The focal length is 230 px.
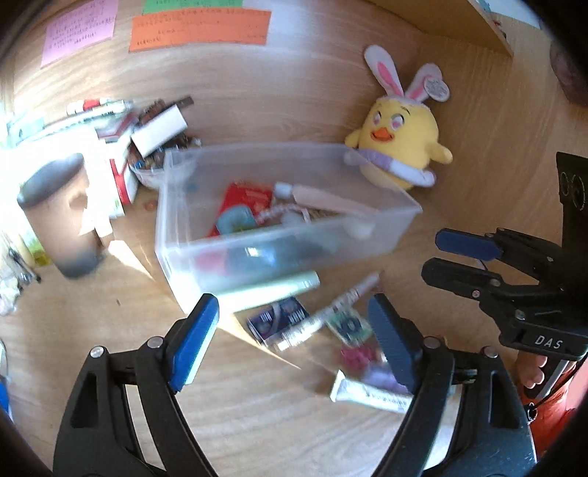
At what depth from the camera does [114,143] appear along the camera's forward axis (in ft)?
0.594

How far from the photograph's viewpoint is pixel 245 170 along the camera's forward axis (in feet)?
0.916

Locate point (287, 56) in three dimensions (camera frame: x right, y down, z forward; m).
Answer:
(-0.011, -0.289, 0.272)

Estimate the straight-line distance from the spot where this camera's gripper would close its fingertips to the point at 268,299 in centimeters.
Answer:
6.6

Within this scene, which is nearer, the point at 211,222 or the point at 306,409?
the point at 306,409

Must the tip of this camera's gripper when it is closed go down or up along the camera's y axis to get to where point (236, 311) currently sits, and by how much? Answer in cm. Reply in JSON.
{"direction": "down", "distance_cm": 2.9}

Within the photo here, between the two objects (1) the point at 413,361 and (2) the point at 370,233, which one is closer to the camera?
(1) the point at 413,361

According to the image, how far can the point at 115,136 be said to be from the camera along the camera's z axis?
0.174 meters

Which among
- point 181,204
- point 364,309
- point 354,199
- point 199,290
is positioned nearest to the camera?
point 199,290

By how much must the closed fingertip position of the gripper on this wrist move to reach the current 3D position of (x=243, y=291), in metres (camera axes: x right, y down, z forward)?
(-0.043, 0.010, 0.055)

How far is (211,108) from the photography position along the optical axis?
294 millimetres

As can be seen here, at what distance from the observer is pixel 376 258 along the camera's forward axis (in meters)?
0.263

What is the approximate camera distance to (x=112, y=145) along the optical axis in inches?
7.09

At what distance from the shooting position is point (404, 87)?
336 mm

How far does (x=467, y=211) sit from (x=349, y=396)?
0.369m

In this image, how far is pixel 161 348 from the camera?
6.5 centimetres

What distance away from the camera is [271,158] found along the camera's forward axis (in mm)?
283

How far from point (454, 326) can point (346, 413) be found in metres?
0.164

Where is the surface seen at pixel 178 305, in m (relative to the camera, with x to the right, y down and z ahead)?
(-0.104, 0.060, 0.178)

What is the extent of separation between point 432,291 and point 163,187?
311 millimetres

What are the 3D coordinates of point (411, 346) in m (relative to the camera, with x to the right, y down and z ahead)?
(0.042, 0.039, 0.068)

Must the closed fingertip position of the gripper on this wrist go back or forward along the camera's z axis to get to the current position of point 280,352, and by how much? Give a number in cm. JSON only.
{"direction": "forward", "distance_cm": 3.6}

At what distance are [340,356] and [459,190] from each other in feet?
1.184

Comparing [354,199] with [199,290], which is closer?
[199,290]

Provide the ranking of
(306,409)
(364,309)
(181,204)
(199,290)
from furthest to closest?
(181,204), (364,309), (199,290), (306,409)

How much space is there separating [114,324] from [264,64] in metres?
0.389

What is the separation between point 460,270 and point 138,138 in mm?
344
